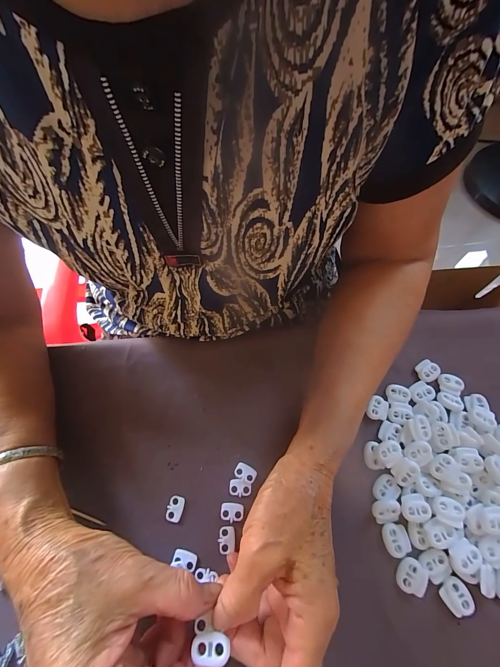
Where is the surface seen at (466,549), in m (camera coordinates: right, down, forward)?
(0.162, 0.161, 0.215)

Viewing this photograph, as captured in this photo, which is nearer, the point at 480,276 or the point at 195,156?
the point at 195,156

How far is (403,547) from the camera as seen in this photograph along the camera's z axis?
0.730 feet

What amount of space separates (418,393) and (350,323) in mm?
97

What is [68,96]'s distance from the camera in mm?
137

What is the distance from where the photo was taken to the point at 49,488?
0.658 feet

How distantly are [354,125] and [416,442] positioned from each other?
0.242 metres

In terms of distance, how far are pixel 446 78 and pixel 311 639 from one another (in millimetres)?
302

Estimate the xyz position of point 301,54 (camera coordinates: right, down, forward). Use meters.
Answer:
(0.022, -0.122, 0.126)

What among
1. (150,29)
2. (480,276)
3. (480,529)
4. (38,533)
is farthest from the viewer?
(480,276)

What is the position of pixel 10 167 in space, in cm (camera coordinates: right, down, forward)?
(-13.6, -9.4, 16.3)

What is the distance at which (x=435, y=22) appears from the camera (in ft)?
0.434

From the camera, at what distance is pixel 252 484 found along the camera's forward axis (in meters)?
0.246

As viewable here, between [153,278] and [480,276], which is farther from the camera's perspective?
[480,276]

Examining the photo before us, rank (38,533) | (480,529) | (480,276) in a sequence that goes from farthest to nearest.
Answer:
(480,276)
(480,529)
(38,533)

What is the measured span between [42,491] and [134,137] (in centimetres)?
22.8

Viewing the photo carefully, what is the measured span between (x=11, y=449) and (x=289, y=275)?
0.240m

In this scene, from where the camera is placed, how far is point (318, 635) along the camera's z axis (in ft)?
0.505

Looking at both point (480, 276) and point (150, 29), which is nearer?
point (150, 29)

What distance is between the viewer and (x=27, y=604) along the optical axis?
15.3cm

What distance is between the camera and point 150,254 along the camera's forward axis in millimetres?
210

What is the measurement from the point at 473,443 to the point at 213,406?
0.746 ft

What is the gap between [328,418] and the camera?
0.690ft
